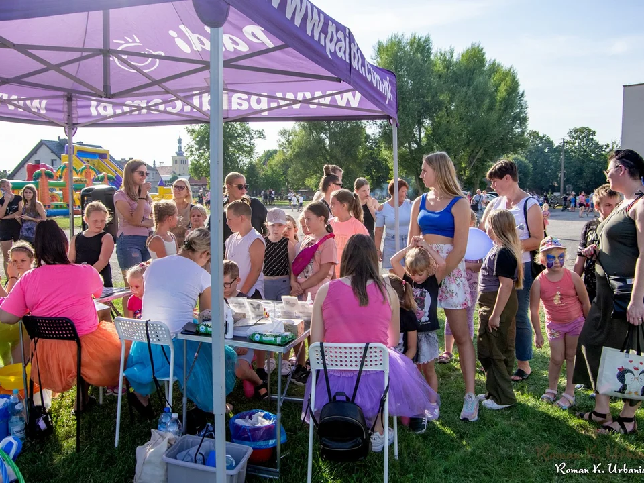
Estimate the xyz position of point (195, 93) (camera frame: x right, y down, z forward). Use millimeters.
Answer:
(-1393, -1633, 5332)

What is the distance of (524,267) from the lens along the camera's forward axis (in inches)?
158

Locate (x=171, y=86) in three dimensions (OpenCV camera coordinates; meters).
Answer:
(-1.59, -1.63, 5.12)

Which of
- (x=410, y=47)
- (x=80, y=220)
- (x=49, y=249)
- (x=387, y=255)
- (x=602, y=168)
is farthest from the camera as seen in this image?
(x=602, y=168)

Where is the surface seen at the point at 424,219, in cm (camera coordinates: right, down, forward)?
(75, -16, 350)

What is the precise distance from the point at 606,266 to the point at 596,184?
70424mm

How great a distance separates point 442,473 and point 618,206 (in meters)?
1.99

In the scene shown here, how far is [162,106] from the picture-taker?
5759 mm

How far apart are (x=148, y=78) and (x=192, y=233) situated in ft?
6.94

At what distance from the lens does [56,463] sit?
2973mm

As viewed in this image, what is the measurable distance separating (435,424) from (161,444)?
1864mm

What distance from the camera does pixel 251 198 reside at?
5317 mm

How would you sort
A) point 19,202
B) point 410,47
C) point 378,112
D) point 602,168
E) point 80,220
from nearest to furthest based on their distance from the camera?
1. point 378,112
2. point 19,202
3. point 80,220
4. point 410,47
5. point 602,168

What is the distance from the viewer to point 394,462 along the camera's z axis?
291 centimetres

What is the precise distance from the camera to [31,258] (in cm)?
443

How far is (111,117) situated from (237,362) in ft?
12.2

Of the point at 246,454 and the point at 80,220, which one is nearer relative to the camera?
the point at 246,454

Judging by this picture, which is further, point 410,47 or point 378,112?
point 410,47

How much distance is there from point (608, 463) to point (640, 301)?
3.29 ft

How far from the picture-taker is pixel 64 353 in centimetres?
320

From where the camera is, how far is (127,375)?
315 centimetres

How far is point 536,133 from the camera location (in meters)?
78.5

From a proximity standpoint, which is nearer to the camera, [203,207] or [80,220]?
[203,207]
